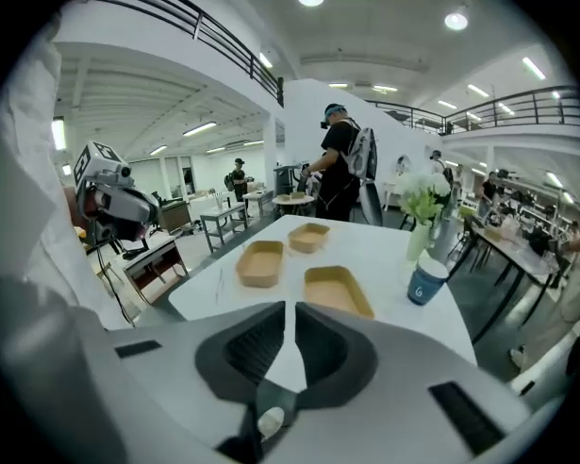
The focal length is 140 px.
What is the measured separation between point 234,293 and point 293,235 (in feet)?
0.99

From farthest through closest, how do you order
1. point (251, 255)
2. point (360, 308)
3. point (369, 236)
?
point (369, 236), point (251, 255), point (360, 308)

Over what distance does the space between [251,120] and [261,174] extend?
1932mm

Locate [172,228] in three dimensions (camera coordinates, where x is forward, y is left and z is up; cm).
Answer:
(305.7, 303.7, 8.4)

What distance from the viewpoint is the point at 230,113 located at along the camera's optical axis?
279.8 cm

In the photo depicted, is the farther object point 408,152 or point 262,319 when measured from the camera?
point 408,152

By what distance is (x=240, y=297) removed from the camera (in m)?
0.30

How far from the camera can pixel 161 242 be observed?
3.713 feet

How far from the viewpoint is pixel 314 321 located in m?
0.08

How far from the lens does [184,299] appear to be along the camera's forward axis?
0.917 ft

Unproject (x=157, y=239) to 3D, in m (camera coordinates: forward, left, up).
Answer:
(1.197, 1.408, -0.076)

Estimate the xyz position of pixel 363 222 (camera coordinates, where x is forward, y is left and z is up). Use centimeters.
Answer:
(266.3, -147.6, 19.9)

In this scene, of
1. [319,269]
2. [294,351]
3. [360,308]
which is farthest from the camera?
[319,269]

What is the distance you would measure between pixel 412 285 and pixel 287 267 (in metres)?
0.33

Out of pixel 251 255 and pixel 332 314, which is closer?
pixel 332 314

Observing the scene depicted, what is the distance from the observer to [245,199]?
10.175 ft

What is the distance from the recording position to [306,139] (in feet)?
10.94

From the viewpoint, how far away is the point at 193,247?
7.846 ft

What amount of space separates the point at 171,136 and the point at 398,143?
634.1 centimetres

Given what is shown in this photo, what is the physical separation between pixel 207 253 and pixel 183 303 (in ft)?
7.26

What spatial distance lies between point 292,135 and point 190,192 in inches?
180.30

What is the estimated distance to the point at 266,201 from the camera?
331.8cm
